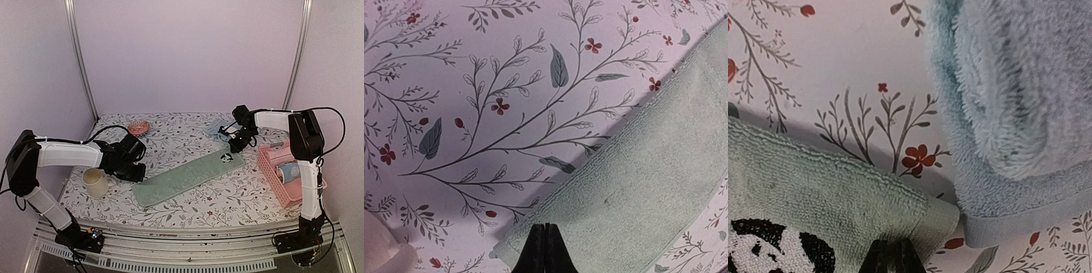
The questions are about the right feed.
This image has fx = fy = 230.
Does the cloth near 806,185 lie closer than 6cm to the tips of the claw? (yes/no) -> yes
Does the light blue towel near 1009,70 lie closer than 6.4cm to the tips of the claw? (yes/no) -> no
